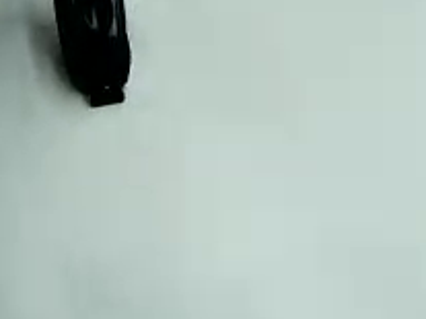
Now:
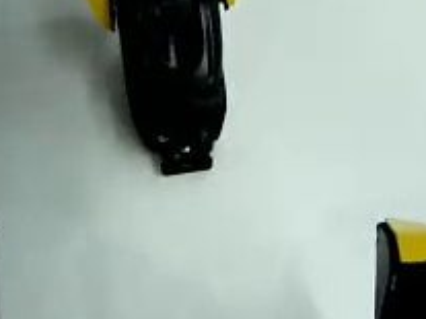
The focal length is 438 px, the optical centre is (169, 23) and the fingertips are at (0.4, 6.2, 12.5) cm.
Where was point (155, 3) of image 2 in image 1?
out of view
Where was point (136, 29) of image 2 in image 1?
[69, 8]
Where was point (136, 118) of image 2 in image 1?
[75, 72]
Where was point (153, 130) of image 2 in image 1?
[86, 78]
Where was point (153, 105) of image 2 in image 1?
[86, 59]
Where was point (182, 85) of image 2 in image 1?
[101, 43]
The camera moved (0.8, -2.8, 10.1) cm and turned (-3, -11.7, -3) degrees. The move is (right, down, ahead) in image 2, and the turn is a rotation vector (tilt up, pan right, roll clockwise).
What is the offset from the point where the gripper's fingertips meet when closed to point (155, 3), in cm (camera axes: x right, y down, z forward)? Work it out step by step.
Same point in image 1: out of view, so can't triangulate
Depth ≈ 17.3 cm
Right of the camera = (x - centre x) × depth / focal length = (155 - 169) × 17.3 / 438 = -0.6 cm
Down from the camera = (y - centre y) × depth / focal length = (3 - 23) × 17.3 / 438 = -0.8 cm
Offset = (right, down, depth) - fingertips = (-0.6, -0.8, 17.3) - (0.4, 6.2, 12.5) = (-1.0, -7.0, 4.8) cm
Between the fingers? no
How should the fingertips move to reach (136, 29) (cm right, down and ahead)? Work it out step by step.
Same point in image 1: (69, 8)
Lens distortion: small
Corrected for the turn = (69, 8) rotated by (3, 11.7, 3) degrees = (161, -17)
Disparity in y = -17 - 29 = -46 px
Pixels from centre = -17 - 23 = -40 px
Depth = (focal length × move down - pixels from centre × move ahead) / disparity = (438 × (-2.8) - (-40) × 10.1) / (-46) = (-1226.4 - (-404)) / (-46) = -822.4 / (-46) = 17.9 cm
Right of the camera = (x - centre x) × depth / focal length = (136 - 169) × 17.9 / 438 = -1.3 cm
Down from the camera = (y - centre y) × depth / focal length = (29 - 23) × 17.9 / 438 = 0.2 cm
Offset = (right, down, depth) - fingertips = (-1.3, 0.2, 17.9) - (0.4, 6.2, 12.5) = (-1.7, -6.0, 5.4) cm
Between the fingers? no
